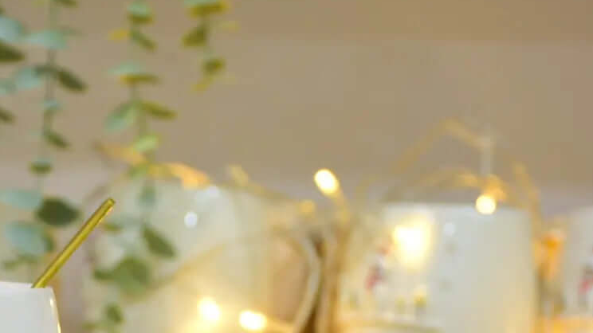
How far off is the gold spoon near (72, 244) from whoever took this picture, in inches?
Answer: 23.4
